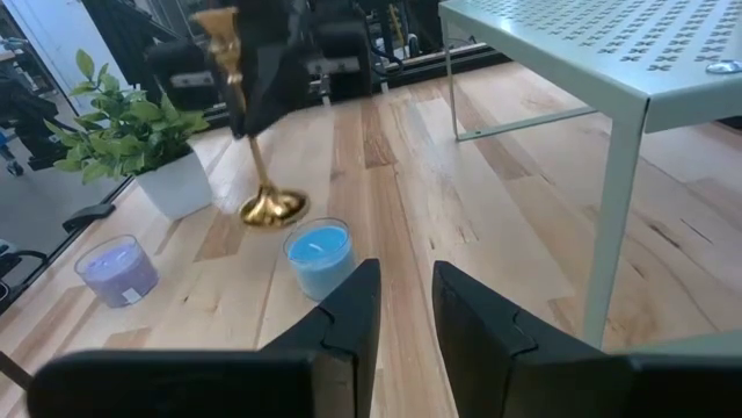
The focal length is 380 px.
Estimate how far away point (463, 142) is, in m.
0.460
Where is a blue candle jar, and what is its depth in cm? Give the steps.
Pixel: (318, 245)
Edges: (295, 269), (351, 244)
Size in the image = sqrt((351 - 295)**2 + (269 - 244)**2) = 61 px
True size ~ 4.4 cm
Distance from the camera = focal length * true size / size in the image = 380 * 4.4 / 61 = 27.4 cm
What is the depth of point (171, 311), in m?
0.316
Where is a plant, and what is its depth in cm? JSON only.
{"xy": [128, 149], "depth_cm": 35.3}
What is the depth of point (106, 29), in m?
0.604
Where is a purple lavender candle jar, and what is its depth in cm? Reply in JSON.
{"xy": [114, 267], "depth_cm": 32.7}
